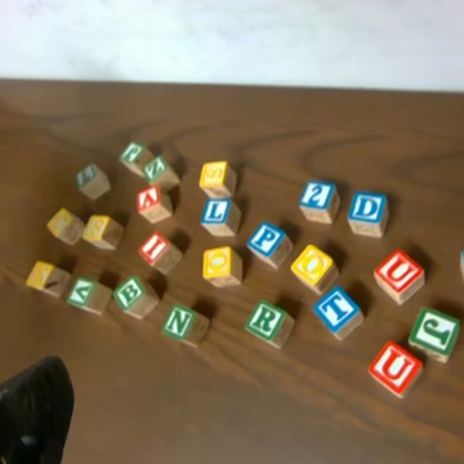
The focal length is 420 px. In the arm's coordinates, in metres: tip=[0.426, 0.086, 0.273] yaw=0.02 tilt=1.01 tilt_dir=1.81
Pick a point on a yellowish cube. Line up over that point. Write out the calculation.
Yellowish cube: pixel (313, 266)
Spot straight below the gripper: (388, 452)
Error right in the picture ≈ -0.043 m
Error up in the picture ≈ 0.150 m
Picture right, in the arm's axes = (cos(yaw), sin(yaw)) = (cos(0.02), sin(0.02)) = (1.000, 0.020)
Picture up, in the arm's axes = (-sin(yaw), cos(yaw)) = (-0.020, 1.000)
Move = error right * picture right + error up * picture up = -0.043 * (1.000, 0.020) + 0.150 * (-0.020, 1.000) = (-0.046, 0.149) m
Target = tip + move = (0.426, 0.086) + (-0.046, 0.149) = (0.380, 0.235) m
Length of the move = sqrt((-0.046)^2 + 0.149^2) = 0.156 m
Lined up already (within 0.02 m)? 0.156 >= 0.02, so no
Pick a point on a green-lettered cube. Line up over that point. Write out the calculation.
Green-lettered cube: pixel (270, 322)
Spot straight below the gripper: (388, 452)
Error right in the picture ≈ -0.086 m
Error up in the picture ≈ 0.103 m
Picture right, in the arm's axes = (cos(yaw), sin(yaw)) = (cos(0.02), sin(0.02)) = (1.000, 0.020)
Picture up, in the arm's axes = (-sin(yaw), cos(yaw)) = (-0.020, 1.000)
Move = error right * picture right + error up * picture up = -0.086 * (1.000, 0.020) + 0.103 * (-0.020, 1.000) = (-0.088, 0.101) m
Target = tip + move = (0.426, 0.086) + (-0.088, 0.101) = (0.338, 0.187) m
Length of the move = sqrt((-0.088)^2 + 0.101^2) = 0.134 m
Lined up already (within 0.02 m)? 0.134 >= 0.02, so no
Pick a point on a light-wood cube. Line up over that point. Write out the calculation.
Light-wood cube: pixel (218, 179)
Spot straight below the gripper: (388, 452)
Error right in the picture ≈ -0.145 m
Error up in the picture ≈ 0.270 m
Picture right, in the arm's axes = (cos(yaw), sin(yaw)) = (cos(0.02), sin(0.02)) = (1.000, 0.020)
Picture up, in the arm's axes = (-sin(yaw), cos(yaw)) = (-0.020, 1.000)
Move = error right * picture right + error up * picture up = -0.145 * (1.000, 0.020) + 0.270 * (-0.020, 1.000) = (-0.150, 0.267) m
Target = tip + move = (0.426, 0.086) + (-0.150, 0.267) = (0.276, 0.353) m
Length of the move = sqrt((-0.150)^2 + 0.267^2) = 0.306 m
Lined up already (within 0.02 m)? 0.306 >= 0.02, so no
